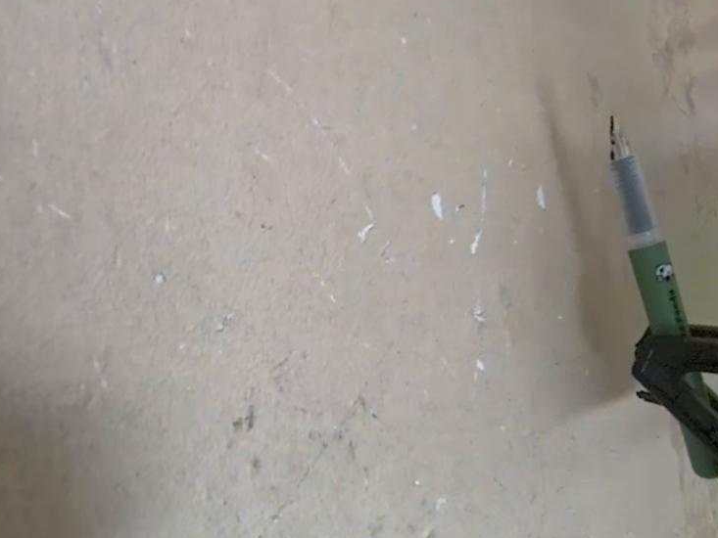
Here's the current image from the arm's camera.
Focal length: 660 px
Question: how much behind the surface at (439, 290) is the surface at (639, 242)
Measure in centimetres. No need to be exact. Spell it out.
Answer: Five centimetres.

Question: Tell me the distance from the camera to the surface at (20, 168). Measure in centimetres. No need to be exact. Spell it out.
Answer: Ten centimetres.

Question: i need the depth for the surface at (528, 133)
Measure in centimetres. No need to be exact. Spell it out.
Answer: Twenty-six centimetres.

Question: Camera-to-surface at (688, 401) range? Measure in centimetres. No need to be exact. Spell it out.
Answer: Twenty-four centimetres.

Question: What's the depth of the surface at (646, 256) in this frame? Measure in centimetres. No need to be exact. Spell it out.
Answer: Twenty-five centimetres.

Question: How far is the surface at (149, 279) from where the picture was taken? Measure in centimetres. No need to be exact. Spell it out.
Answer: Twelve centimetres.

